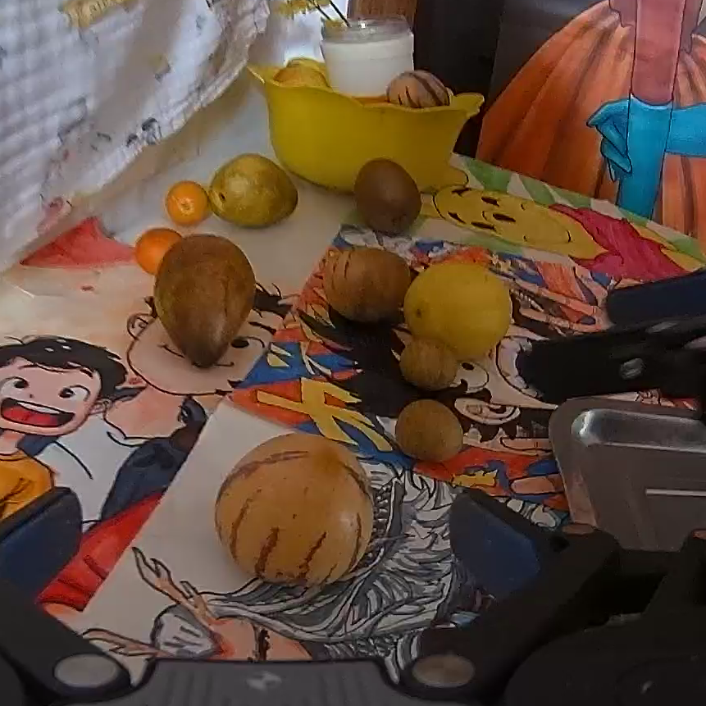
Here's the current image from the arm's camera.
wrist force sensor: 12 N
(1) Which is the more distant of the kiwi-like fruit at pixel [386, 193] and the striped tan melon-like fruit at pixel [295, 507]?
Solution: kiwi-like fruit
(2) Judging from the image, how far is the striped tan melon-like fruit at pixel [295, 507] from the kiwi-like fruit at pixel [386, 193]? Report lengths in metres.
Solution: 0.321
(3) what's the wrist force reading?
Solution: 12 N
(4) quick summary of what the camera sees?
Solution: Assorted round and oval fruit spread over colorful cartoon drawings on a table, with a yellow bowl at the back and dark gripper parts in the foreground.
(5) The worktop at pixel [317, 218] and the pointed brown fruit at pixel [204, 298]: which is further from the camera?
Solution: worktop
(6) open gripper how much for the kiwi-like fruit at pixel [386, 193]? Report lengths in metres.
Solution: 0.055
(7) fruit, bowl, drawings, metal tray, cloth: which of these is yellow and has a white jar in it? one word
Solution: bowl
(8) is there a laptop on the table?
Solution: no, no laptop
